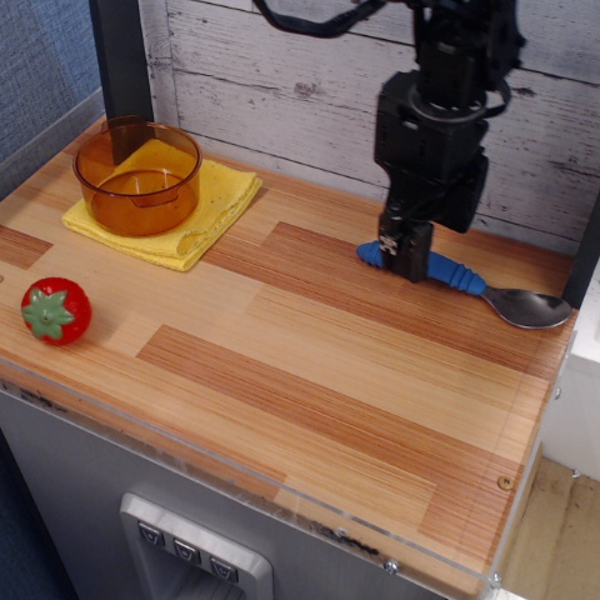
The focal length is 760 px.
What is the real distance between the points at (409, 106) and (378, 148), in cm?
3.8
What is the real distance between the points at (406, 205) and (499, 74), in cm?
8.0
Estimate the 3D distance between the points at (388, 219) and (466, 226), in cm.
8.3
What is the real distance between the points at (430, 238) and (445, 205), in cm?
6.4
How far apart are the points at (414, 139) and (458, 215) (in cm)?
8.8
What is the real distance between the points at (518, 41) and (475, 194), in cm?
10.5
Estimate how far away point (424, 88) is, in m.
0.39
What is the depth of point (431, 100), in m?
0.39
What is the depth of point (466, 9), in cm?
32.3
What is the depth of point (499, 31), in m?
0.35
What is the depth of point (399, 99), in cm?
40.1
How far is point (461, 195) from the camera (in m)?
0.47
